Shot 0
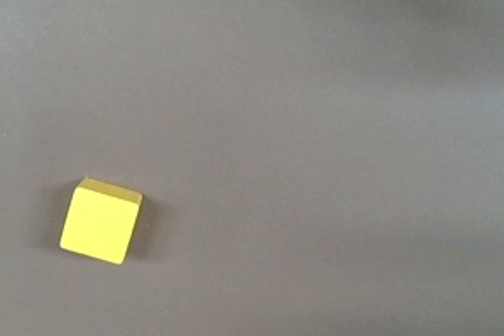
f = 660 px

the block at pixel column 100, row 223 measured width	2.1in
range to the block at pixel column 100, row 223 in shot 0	19.3in
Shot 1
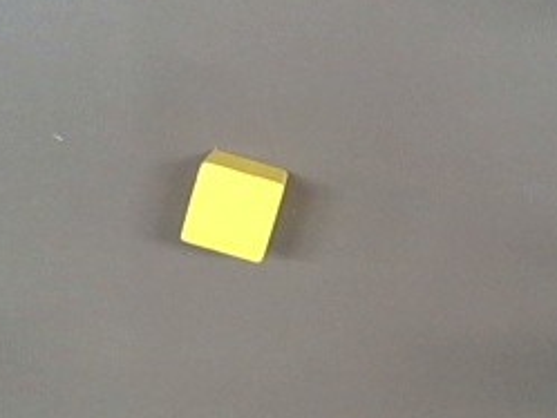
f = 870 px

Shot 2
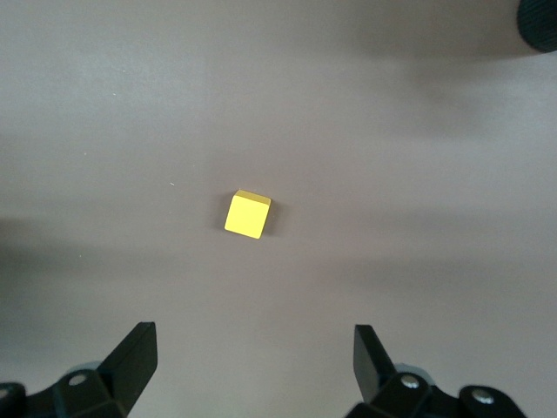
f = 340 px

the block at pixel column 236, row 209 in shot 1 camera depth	19.6in
